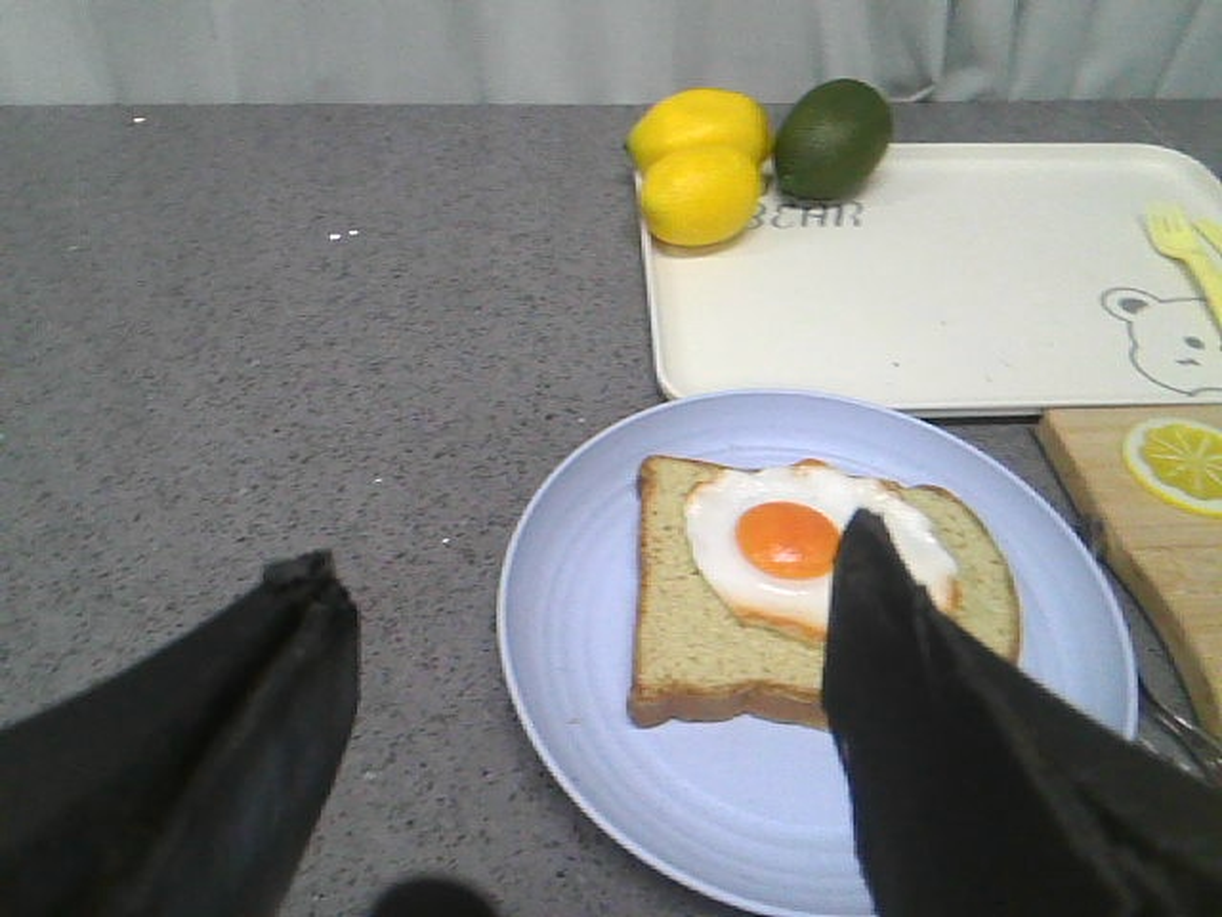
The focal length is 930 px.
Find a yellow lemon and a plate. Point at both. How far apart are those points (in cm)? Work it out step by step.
Yellow lemon: at (701, 115), depth ≈ 56.3 cm
Plate: at (732, 807), depth ≈ 31.1 cm
Gap in the image plane ≈ 31.0 cm
Depth gap = 56.3 − 31.1 = 25.2 cm
Straight-line distance = √(gap in the image plane² + depth gap²) = √(31.0² + 25.2²) = 40.0 cm
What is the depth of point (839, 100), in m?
0.57
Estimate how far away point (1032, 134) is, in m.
0.68
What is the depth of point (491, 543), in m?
0.40
